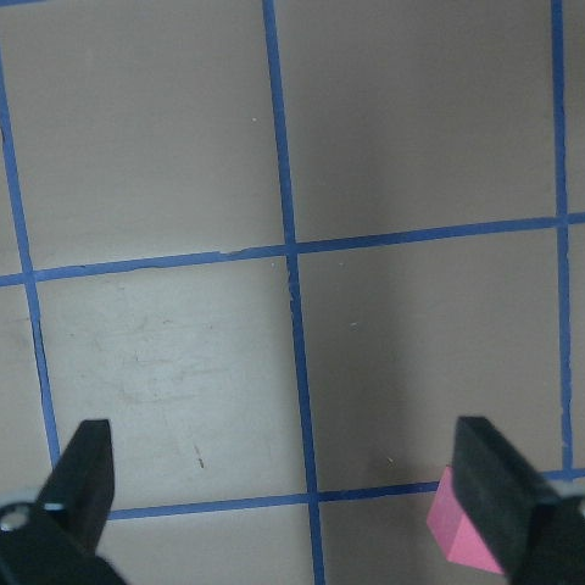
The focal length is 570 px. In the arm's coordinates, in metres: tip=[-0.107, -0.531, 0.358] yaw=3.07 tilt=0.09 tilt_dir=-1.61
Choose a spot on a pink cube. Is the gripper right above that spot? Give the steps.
Pink cube: at (455, 533)
Where the gripper would land: (265, 288)
Offset right in the picture ≈ 0.158 m
Offset up in the picture ≈ -0.207 m
Picture right, in the arm's axes = (cos(yaw), sin(yaw)) = (cos(3.07), sin(3.07)) = (-0.997, 0.072)
Picture up, in the arm's axes = (-sin(yaw), cos(yaw)) = (-0.072, -0.997)
Move = offset right * picture right + offset up * picture up = 0.158 * (-0.997, 0.072) + (-0.207) * (-0.072, -0.997) = (-0.143, 0.218) m
New position = tip + move = (-0.107, -0.531) + (-0.143, 0.218) = (-0.250, -0.313) m
Length of the move = sqrt((-0.143)^2 + 0.218^2) = 0.261 m
Lined up (within 0.02 m)? 0.261 >= 0.02, so no
